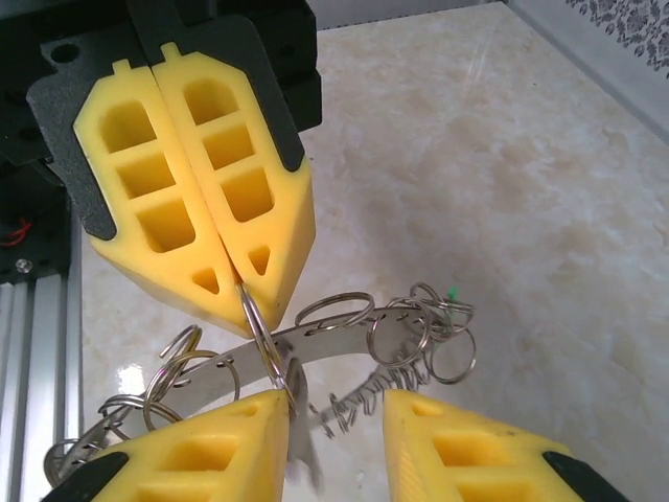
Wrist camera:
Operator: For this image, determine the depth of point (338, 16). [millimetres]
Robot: Looks like 701 millimetres.
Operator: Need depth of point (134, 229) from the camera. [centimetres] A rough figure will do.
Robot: Roughly 9 centimetres.
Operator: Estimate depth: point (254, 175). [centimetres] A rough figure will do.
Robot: Close to 9 centimetres.
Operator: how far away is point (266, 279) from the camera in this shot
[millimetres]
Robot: Looks like 92 millimetres.
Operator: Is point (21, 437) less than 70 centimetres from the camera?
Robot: Yes.
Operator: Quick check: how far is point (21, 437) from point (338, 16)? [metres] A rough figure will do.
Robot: It's about 0.72 metres.
